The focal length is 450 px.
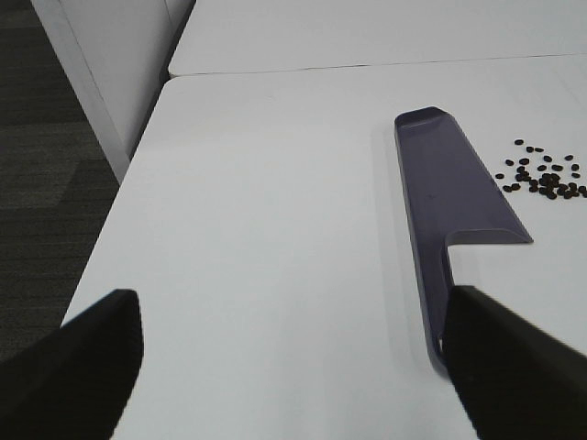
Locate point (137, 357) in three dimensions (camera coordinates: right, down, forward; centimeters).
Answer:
(-3.9, 4.0, 11.5)

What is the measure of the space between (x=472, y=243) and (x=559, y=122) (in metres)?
0.24

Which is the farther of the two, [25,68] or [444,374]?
[25,68]

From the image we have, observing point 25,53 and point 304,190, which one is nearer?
point 304,190

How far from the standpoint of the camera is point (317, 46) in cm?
74.0

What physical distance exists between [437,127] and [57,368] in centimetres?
54.8

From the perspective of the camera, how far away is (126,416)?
14.12 inches

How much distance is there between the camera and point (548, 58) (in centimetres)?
66.6

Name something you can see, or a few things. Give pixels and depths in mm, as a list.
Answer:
- dark floor [46, 165]: 1559 mm
- dustpan [449, 196]: 487 mm

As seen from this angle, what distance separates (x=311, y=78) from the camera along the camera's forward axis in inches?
26.61

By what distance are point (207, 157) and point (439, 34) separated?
1.440 ft

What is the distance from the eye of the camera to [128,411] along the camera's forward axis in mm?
361

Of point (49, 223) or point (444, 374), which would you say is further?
point (49, 223)

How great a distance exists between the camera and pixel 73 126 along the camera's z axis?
1691mm

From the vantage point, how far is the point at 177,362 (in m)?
0.39

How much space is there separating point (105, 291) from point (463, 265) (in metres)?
0.34

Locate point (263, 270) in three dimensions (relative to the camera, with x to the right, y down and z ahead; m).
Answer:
(-0.028, 0.069, 0.444)

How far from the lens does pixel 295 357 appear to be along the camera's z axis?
14.95 inches
